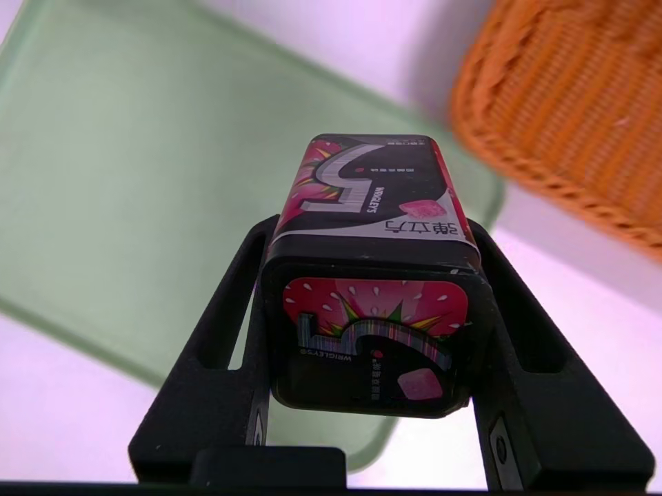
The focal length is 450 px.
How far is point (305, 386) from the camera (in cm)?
10.6
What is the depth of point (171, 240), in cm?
33.4
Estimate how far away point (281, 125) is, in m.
0.339
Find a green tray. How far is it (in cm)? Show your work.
Location: (146, 116)
Edges: (125, 370), (286, 52)
Apparent span = sqrt((286 - 125)**2 + (370 - 52)**2) = 356 px
True span ~ 26.7 cm
Depth = focal length * true span / apparent span = 450 * 26.7 / 356 = 33.8 cm
